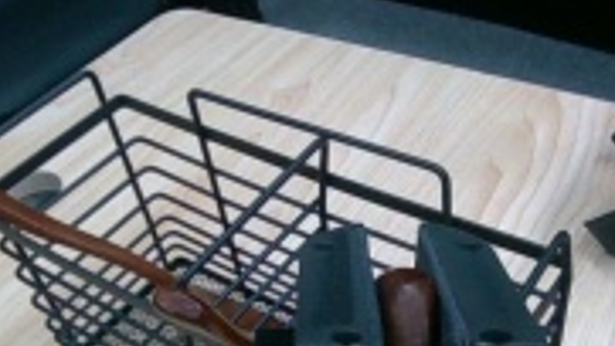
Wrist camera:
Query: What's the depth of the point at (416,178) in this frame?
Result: I'd estimate 46 centimeters.
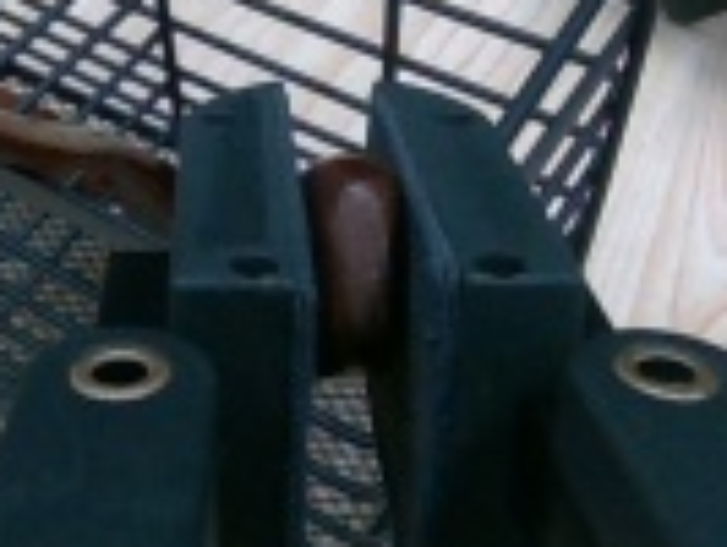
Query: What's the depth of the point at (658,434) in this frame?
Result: I'd estimate 7 centimeters.
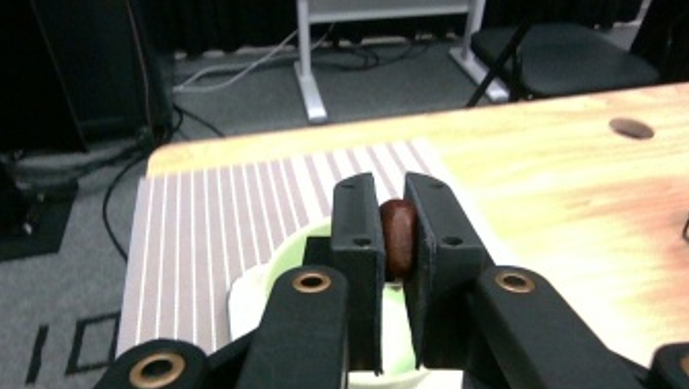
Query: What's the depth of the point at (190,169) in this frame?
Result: I'd estimate 45 centimeters.
